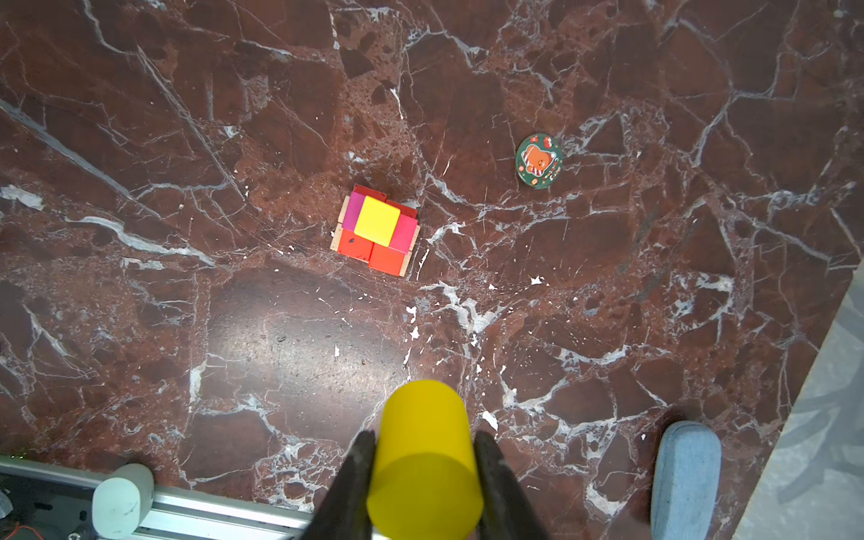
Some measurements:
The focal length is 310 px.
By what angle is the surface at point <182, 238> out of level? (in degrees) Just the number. 0
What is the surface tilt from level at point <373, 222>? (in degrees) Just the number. 1
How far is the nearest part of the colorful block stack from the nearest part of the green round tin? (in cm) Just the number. 11.2
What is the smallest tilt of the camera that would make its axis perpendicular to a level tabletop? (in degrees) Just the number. 12
